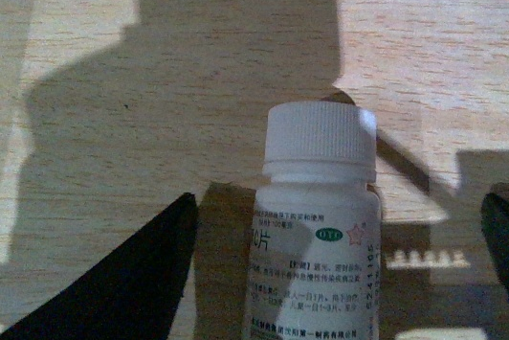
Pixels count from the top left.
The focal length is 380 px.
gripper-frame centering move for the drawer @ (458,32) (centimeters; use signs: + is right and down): 3.6, -3.7
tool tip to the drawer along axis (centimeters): 3.3
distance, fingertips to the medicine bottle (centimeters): 2.5
